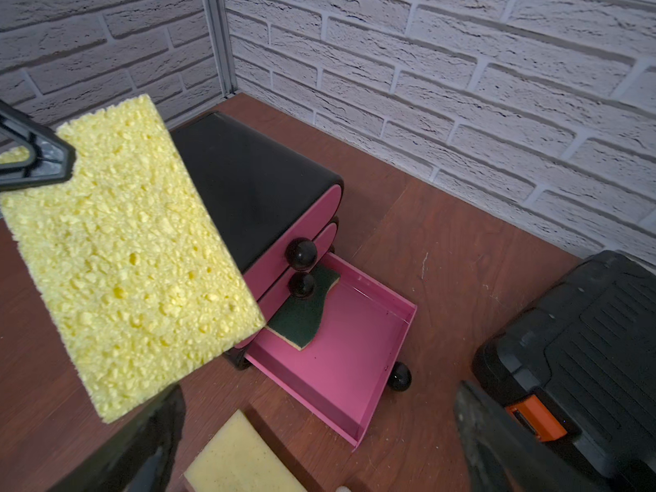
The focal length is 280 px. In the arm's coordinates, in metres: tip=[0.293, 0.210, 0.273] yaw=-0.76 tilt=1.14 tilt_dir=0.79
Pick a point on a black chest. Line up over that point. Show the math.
Black chest: pixel (255, 176)
Spot straight below the gripper: (308, 455)
Offset right in the image ≈ -0.064 m
Offset up in the image ≈ 0.200 m
Image right, in the arm's axes = (cos(yaw), sin(yaw)) = (cos(-0.76), sin(-0.76)) = (0.725, -0.689)
Image up, in the arm's axes = (-sin(yaw), cos(yaw)) = (0.689, 0.725)
Move = offset right × image right + offset up × image up = -0.064 × (0.725, -0.689) + 0.200 × (0.689, 0.725) = (0.091, 0.189) m
New position = tip + move = (0.293, 0.210) + (0.091, 0.189) = (0.384, 0.399) m
Length of the move = √(0.091² + 0.189²) = 0.210 m
Lined up to begin with (within 0.02 m)? 0.210 ≥ 0.02, so no
